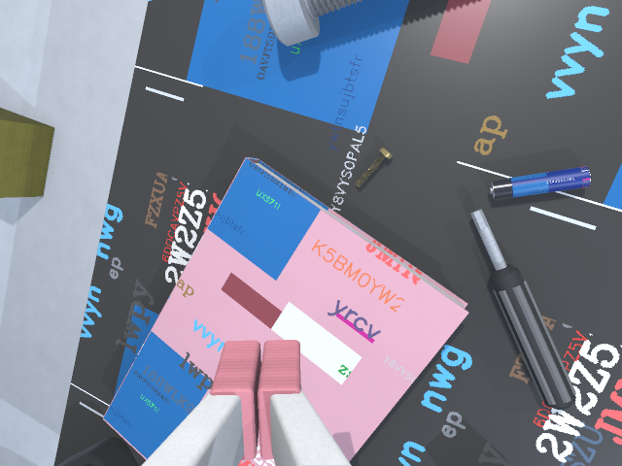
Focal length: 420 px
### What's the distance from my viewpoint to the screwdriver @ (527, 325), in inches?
about 8.6 inches

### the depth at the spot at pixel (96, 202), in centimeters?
about 131.1 centimeters

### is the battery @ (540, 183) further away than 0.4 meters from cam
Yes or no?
no

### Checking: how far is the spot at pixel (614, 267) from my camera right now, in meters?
about 0.216 meters

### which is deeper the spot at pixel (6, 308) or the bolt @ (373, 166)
the spot at pixel (6, 308)

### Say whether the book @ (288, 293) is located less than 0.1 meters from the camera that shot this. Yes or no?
no

